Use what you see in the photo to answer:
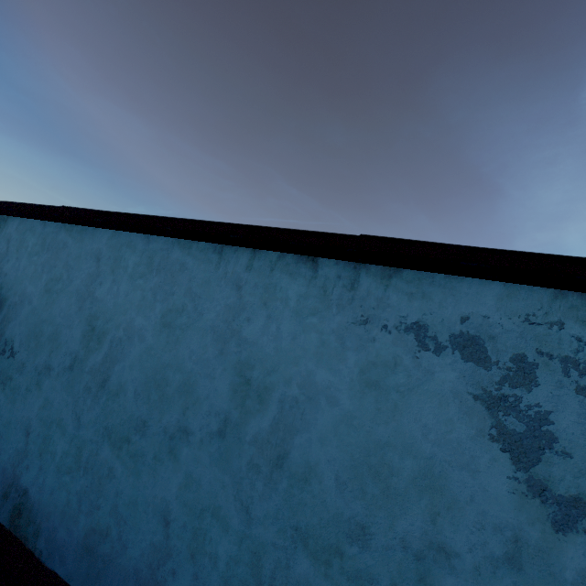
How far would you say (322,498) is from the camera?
2541 mm

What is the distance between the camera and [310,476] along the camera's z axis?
2.62 metres

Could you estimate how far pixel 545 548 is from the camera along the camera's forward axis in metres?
2.01

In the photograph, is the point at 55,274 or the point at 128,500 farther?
the point at 55,274

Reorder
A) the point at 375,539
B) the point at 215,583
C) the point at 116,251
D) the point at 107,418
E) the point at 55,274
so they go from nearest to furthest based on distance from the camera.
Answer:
1. the point at 375,539
2. the point at 215,583
3. the point at 107,418
4. the point at 116,251
5. the point at 55,274

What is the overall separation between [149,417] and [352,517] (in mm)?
2365

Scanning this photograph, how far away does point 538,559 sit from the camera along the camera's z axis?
200 cm

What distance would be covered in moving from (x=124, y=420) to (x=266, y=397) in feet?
6.04

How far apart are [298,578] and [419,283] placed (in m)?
2.74

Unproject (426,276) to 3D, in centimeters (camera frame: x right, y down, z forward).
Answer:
(125, -16, 274)

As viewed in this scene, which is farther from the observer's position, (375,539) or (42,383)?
(42,383)

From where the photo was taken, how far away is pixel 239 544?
8.75 ft

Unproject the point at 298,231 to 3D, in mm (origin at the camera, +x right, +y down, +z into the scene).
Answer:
(66, -682, 3234)

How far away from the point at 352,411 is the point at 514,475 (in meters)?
1.23

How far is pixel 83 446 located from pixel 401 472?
3632 mm

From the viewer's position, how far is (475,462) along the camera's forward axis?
2.26m

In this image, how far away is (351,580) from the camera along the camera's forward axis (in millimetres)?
2320

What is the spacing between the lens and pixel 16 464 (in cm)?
384

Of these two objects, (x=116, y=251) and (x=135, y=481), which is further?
(x=116, y=251)

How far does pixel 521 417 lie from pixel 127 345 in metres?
4.14

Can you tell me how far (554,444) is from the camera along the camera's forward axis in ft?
6.99

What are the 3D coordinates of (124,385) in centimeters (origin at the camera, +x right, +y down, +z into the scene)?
(-206, 113, 359)

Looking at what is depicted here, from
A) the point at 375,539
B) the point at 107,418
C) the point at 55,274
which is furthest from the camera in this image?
the point at 55,274
